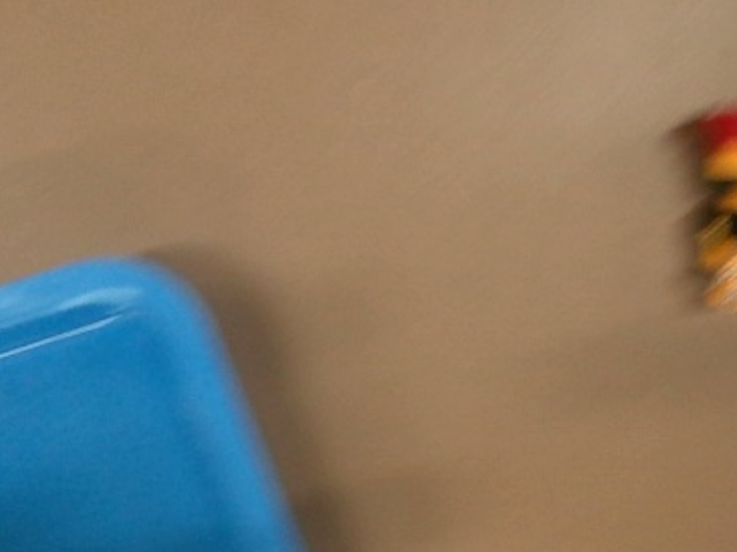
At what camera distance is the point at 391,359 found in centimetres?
32.0

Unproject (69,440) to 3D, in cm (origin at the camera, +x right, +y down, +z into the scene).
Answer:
(-11.7, 6.5, 31.8)

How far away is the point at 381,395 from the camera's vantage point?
322 mm

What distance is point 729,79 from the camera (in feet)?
1.023

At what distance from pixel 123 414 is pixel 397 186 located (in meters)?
0.141

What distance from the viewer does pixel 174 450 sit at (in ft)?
1.047

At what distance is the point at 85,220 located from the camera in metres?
0.312

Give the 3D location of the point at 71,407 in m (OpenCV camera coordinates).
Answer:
(-0.116, 0.052, 0.317)

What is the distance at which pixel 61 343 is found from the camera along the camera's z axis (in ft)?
1.032

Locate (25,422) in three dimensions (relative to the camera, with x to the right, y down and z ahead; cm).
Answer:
(-13.3, 5.8, 31.7)

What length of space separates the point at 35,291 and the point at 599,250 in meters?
0.212

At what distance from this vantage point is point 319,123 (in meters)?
0.311

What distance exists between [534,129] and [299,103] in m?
0.093

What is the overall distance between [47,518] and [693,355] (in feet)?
0.908

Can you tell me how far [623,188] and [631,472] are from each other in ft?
0.406

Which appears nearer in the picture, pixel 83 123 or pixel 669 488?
pixel 83 123

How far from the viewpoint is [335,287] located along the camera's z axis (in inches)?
12.48

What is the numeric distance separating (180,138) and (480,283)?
0.128m

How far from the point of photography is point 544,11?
30.8 cm
